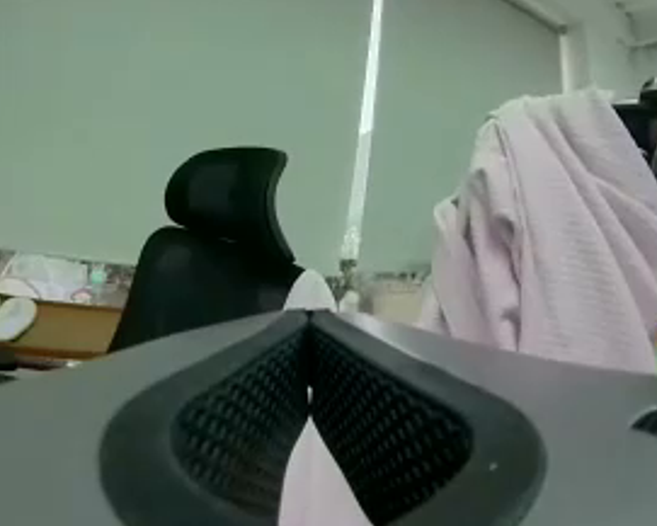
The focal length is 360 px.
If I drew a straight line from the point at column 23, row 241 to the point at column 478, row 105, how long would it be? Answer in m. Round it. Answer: 2.34 m
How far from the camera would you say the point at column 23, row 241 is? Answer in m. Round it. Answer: 1.11 m
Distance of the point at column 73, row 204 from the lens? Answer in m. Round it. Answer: 1.17 m
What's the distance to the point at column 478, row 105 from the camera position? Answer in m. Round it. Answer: 1.94 m
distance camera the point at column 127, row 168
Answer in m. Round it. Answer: 1.22 m
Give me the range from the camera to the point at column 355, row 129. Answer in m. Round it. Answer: 1.61 m
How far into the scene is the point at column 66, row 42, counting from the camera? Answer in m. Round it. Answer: 0.99 m
